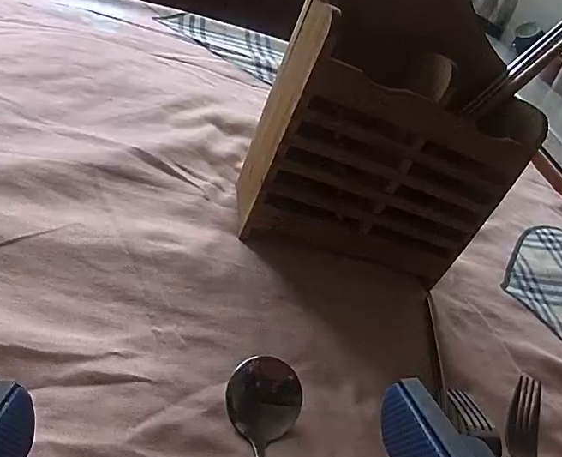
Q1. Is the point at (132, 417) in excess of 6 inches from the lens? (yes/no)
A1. Yes.

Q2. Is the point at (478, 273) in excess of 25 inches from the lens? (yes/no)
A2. No.

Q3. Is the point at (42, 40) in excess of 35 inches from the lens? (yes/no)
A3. No.

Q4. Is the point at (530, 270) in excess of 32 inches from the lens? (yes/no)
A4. No.

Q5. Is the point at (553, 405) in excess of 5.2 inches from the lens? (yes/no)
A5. Yes.

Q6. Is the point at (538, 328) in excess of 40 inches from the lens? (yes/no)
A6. No.

